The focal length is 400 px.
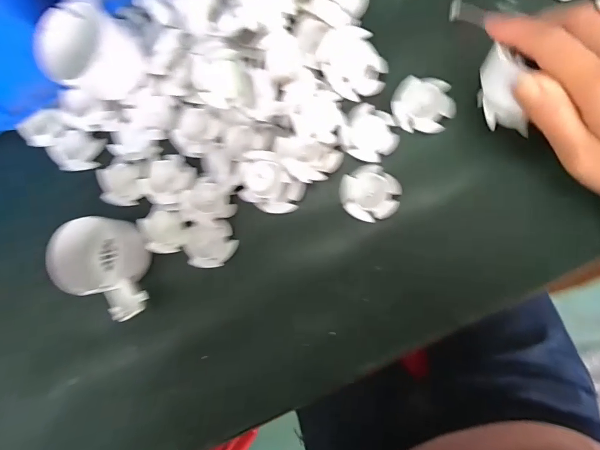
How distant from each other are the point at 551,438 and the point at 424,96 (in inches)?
13.64

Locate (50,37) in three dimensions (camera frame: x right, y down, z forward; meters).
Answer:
(-0.183, -0.137, 0.292)

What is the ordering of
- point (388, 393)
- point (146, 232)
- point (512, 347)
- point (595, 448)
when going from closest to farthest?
point (146, 232) < point (595, 448) < point (512, 347) < point (388, 393)

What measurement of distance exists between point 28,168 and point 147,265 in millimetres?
197

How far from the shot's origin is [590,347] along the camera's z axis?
96.2cm

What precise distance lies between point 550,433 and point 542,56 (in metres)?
0.361

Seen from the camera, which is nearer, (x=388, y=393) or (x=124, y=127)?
(x=124, y=127)

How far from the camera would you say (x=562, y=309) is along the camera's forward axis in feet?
3.231

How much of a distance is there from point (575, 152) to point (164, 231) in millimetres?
297

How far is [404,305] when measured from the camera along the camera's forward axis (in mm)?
308

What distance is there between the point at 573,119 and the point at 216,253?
25.3 cm

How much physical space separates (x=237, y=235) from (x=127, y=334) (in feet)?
0.444

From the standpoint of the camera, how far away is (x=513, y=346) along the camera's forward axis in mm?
464

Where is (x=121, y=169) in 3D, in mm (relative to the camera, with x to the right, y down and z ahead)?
(-154, -48, 343)

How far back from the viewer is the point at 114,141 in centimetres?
35.0

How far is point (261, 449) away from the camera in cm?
101.4

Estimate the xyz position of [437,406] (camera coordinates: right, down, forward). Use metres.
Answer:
(0.175, 0.232, 0.507)

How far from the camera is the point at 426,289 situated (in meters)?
0.307

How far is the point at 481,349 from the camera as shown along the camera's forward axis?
1.589ft

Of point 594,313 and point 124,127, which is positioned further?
point 594,313

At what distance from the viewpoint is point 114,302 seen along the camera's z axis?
320 mm

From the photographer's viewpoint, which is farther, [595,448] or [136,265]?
[595,448]

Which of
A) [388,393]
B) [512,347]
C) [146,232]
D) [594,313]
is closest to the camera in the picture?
[146,232]
